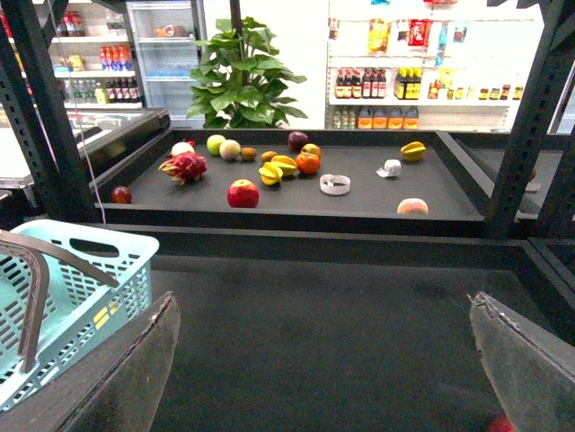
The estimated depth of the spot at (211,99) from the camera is 7.5 ft.
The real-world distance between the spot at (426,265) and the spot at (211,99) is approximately 6.3 ft.
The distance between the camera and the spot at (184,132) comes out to 5.2 ft.
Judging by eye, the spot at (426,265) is 2.6 ft from the camera.
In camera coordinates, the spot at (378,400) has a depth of 1.8 ft.
